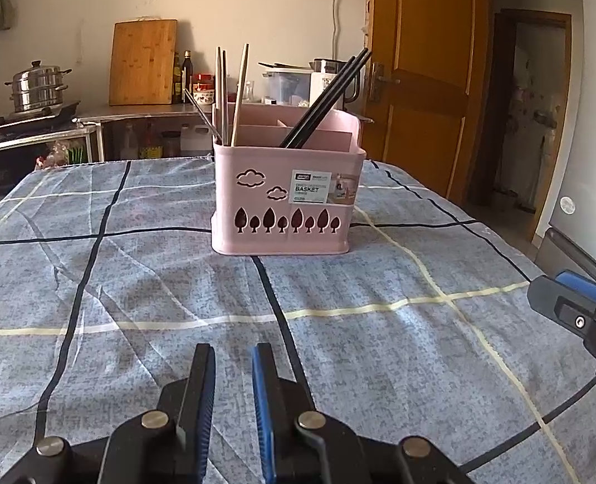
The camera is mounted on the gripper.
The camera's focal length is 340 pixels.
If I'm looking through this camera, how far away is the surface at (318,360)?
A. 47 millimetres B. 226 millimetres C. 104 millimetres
B
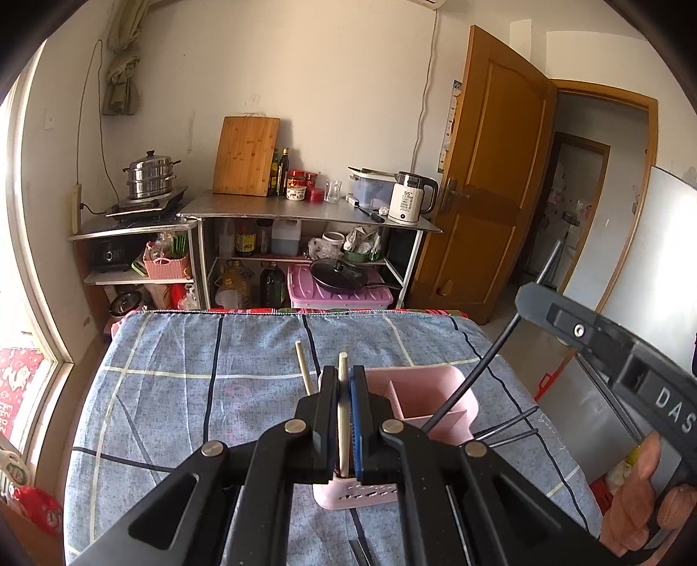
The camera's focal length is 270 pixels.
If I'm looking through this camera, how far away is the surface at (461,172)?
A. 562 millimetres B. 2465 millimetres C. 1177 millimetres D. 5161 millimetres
C
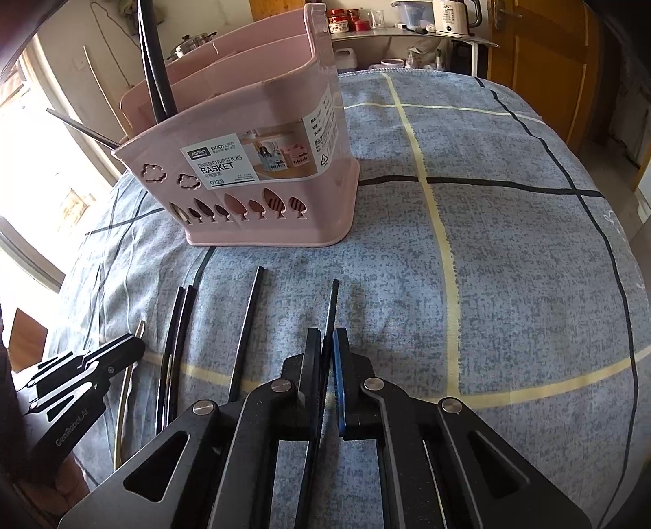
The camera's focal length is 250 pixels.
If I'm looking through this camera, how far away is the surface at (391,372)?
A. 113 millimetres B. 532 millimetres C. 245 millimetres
A
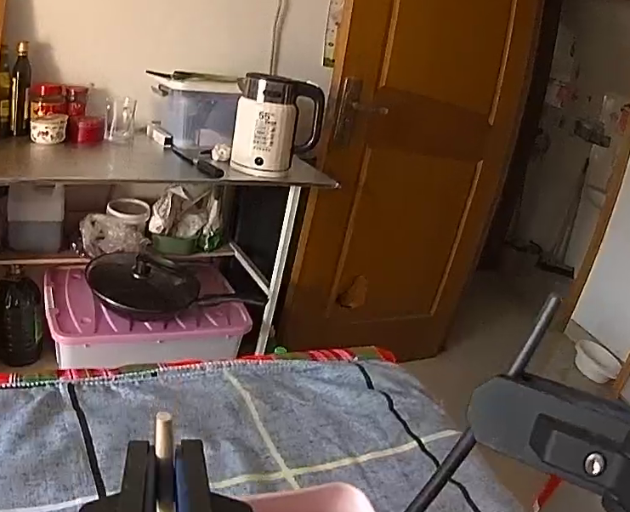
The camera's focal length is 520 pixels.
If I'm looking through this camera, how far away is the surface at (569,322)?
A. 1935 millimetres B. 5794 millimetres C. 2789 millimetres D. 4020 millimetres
C
